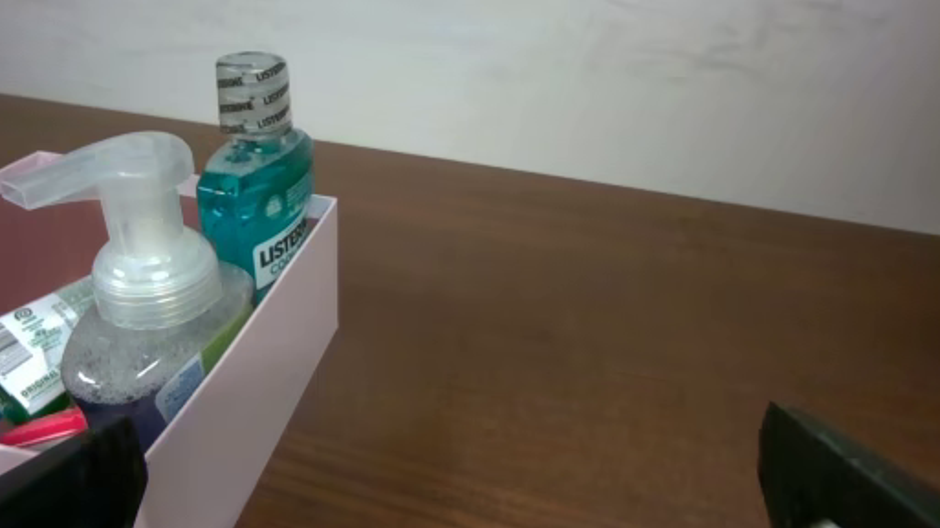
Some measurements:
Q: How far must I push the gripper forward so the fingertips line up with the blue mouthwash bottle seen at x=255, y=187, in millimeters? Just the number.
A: 177
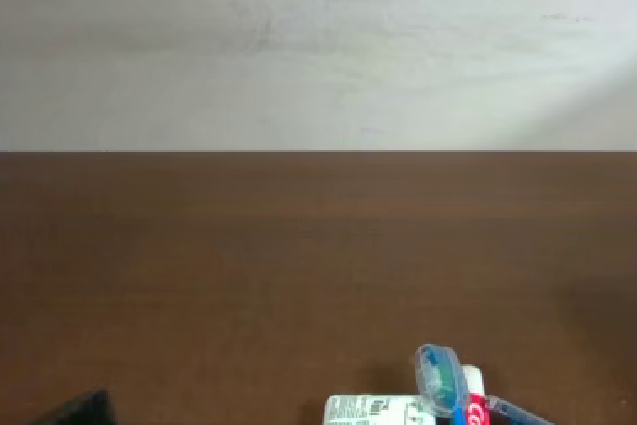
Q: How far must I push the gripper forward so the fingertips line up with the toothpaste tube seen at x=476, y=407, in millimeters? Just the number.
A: 139
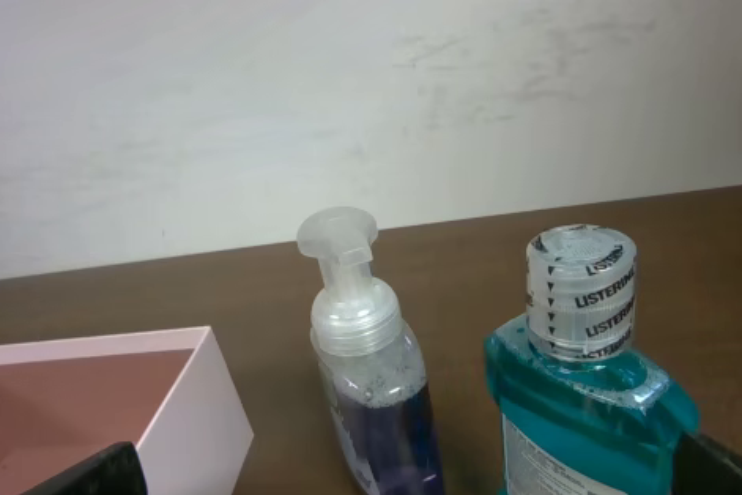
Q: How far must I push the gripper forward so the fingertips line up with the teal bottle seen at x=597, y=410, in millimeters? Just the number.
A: 54
